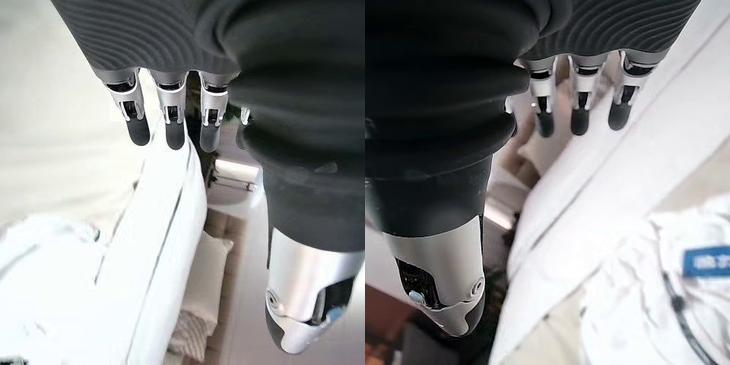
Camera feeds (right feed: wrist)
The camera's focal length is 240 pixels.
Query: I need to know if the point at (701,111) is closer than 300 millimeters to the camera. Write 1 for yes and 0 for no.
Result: 0
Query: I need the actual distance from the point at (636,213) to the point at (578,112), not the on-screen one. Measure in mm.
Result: 420 millimeters
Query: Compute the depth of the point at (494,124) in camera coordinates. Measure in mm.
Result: Roughly 65 millimeters.
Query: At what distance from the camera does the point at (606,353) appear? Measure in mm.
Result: I'd estimate 376 millimeters.
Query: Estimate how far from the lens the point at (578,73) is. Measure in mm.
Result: Close to 137 millimeters.
